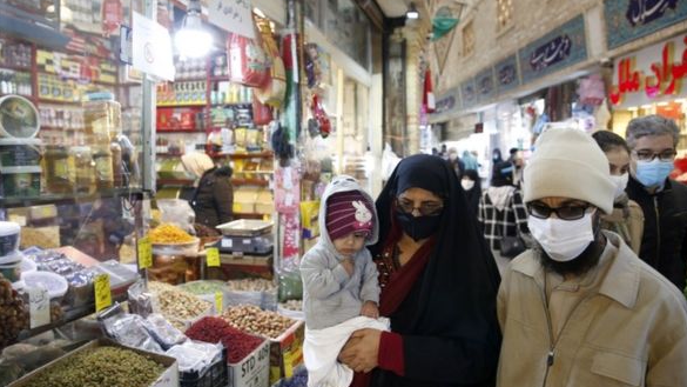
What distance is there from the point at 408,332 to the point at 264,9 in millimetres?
2406

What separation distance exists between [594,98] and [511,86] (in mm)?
4356

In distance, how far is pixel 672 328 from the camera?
120 centimetres

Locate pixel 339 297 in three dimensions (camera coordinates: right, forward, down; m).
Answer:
(-0.01, 1.65, 0.37)

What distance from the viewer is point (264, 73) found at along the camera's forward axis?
3.18 metres

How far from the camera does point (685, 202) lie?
105 inches

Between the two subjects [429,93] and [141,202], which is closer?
[141,202]

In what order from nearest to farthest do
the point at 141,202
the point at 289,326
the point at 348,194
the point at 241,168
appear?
the point at 348,194, the point at 141,202, the point at 289,326, the point at 241,168

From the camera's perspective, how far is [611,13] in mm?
7544

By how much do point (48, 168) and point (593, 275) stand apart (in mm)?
1943

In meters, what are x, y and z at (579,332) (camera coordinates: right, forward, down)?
(0.66, 1.29, 0.39)

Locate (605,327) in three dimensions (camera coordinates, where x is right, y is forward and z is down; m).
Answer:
(0.71, 1.25, 0.36)

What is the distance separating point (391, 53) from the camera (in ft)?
25.3

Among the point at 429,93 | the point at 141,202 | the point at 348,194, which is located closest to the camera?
the point at 348,194

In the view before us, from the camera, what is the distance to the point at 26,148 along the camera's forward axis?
1616 mm

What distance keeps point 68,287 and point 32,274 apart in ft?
0.46

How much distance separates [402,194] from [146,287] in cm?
160

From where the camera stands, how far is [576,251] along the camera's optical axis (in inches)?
53.2

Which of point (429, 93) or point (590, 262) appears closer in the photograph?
point (590, 262)

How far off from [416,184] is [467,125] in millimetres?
19498

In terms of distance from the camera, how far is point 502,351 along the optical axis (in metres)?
1.45

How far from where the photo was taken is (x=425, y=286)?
1528 millimetres

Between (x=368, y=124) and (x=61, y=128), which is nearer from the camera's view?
(x=61, y=128)
